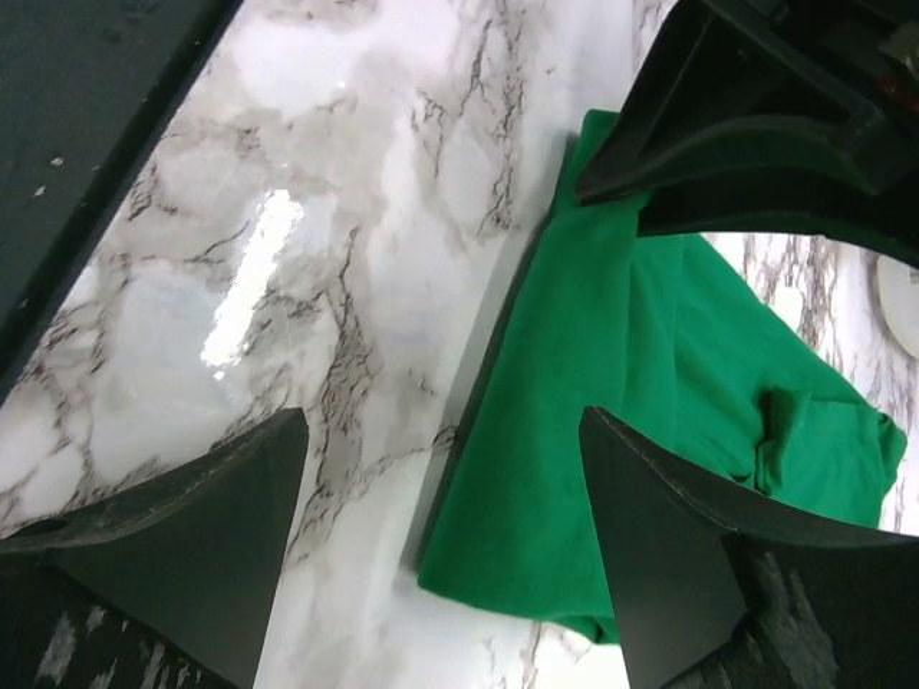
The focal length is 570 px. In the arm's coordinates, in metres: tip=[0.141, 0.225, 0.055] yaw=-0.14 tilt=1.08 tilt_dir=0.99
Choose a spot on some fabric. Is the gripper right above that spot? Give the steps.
Fabric: pixel (646, 330)
Spot straight below the gripper: (358, 414)
Gap right in the image: about 0.110 m
Gap up in the image: about 0.030 m
Image right, in the arm's axes = (cos(yaw), sin(yaw)) = (cos(-0.14), sin(-0.14)) = (0.990, -0.140)
Image up, in the arm's axes = (-sin(yaw), cos(yaw)) = (0.140, 0.990)
Move = gap right * image right + gap up * image up = 0.110 * (0.990, -0.140) + 0.030 * (0.140, 0.990) = (0.113, 0.014) m
Target = tip + move = (0.141, 0.225) + (0.113, 0.014) = (0.254, 0.239) m
Distance to move = sqrt(0.113^2 + 0.014^2) = 0.114 m
Lined up (within 0.02 m)? 0.114 >= 0.02, so no
